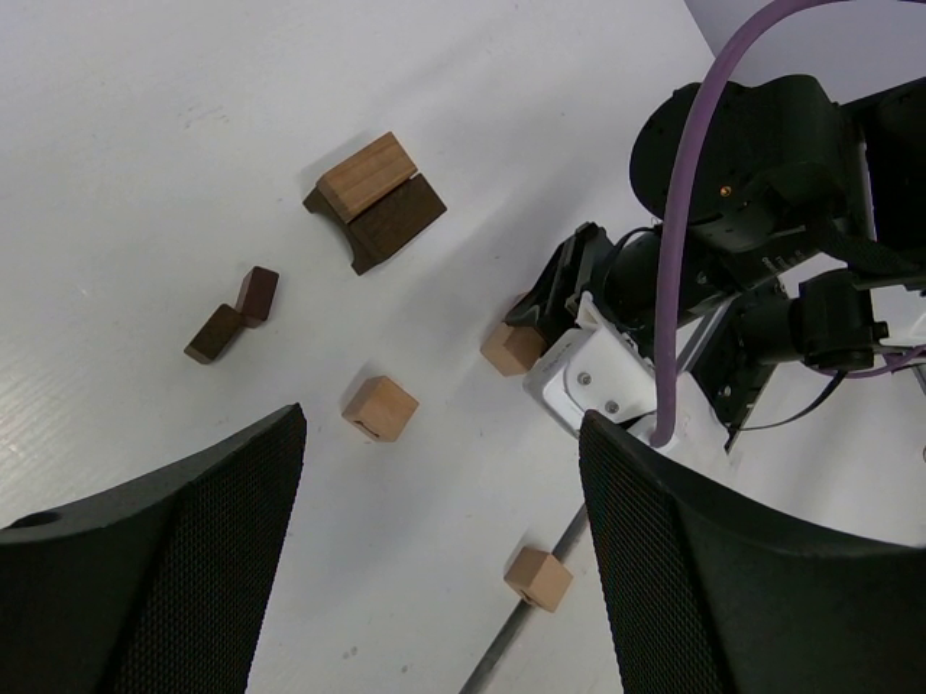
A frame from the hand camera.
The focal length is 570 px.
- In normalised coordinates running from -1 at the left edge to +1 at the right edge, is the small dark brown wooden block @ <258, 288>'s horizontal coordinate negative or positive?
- negative
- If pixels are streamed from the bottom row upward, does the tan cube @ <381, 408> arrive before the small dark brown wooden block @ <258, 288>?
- yes
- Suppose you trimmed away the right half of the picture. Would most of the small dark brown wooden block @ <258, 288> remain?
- yes
